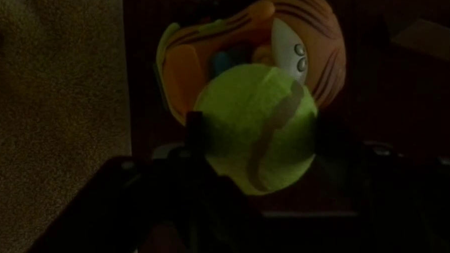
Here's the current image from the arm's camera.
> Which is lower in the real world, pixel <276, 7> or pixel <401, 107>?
It's pixel <401, 107>.
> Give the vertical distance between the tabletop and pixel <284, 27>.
Its height is 60 mm.
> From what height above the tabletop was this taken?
The camera is at 262 mm.
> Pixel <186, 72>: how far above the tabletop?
It's 55 mm up.
